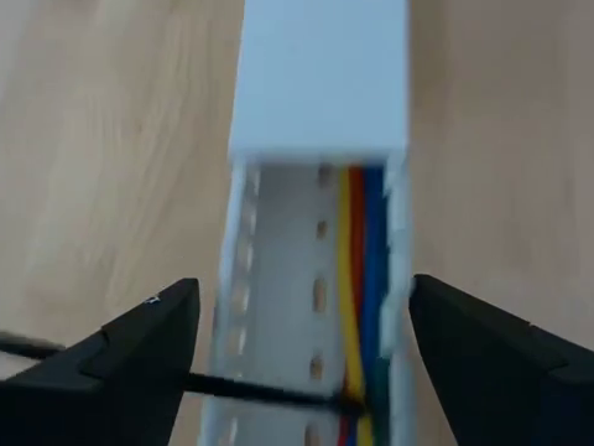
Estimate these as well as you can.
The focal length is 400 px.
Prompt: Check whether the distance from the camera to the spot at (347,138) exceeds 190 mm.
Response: No

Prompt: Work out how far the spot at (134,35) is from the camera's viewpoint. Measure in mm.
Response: 200 mm

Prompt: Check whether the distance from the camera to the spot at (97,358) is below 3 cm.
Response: No

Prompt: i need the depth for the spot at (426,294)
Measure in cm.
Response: 9.7 cm

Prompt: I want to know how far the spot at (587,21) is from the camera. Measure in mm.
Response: 169 mm

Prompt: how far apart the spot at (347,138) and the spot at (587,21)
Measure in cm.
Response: 13.7 cm

